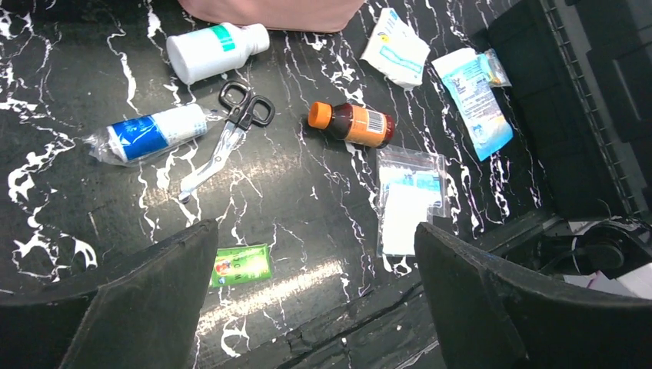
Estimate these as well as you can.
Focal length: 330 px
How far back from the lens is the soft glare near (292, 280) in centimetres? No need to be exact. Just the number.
36
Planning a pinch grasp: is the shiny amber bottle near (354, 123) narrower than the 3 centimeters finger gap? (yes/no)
no
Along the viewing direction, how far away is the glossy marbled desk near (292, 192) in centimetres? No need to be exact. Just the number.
38
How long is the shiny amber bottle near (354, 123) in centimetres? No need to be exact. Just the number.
10
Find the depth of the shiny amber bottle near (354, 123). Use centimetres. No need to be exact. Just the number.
38
